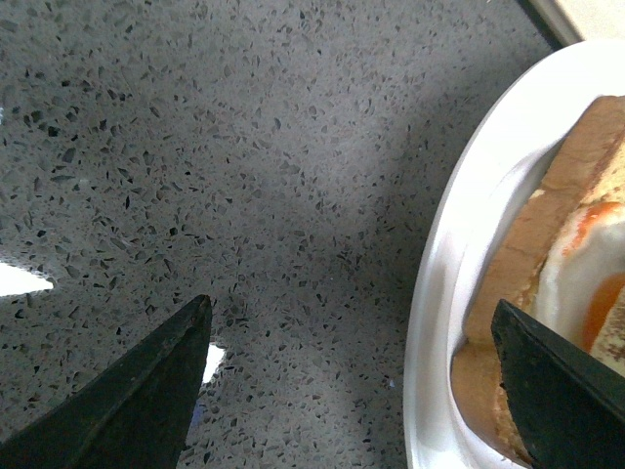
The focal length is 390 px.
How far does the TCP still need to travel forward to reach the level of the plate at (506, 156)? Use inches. The forward offset of the plate at (506, 156) from the gripper's fingertips along the gripper's pointing direction is 1.8 in.
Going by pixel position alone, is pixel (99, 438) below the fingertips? Yes.
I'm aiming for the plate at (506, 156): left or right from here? In the photo, the plate at (506, 156) is found to the right of the gripper.
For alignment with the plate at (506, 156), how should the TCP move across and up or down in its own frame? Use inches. To center the plate at (506, 156) on the tool axis, the gripper moves 2.2 in right and 1.2 in up.
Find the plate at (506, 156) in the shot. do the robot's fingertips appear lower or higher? In the shot, the robot's fingertips appear lower than the plate at (506, 156).
